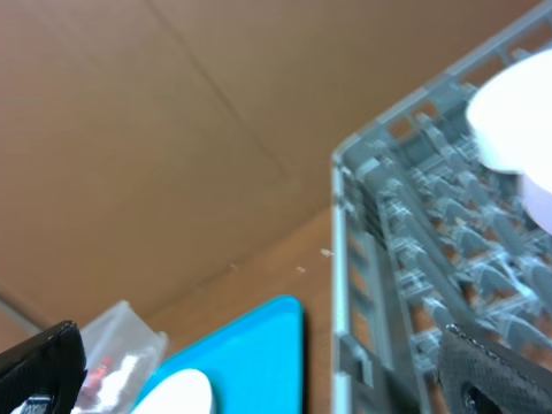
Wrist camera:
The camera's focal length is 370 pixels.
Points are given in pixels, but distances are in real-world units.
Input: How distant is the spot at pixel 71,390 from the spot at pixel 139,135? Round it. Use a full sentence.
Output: The 3D distance between the spot at pixel 139,135 and the spot at pixel 71,390 comes to 0.60 meters.
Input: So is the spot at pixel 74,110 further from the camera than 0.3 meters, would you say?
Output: yes
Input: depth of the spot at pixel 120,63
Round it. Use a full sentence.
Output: The distance between the lens and the spot at pixel 120,63 is 0.58 meters.
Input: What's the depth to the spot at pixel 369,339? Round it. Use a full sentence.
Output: From where the picture was taken, the spot at pixel 369,339 is about 0.25 meters away.
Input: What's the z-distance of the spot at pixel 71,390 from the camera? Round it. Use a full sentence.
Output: From where the picture was taken, the spot at pixel 71,390 is about 0.09 meters away.
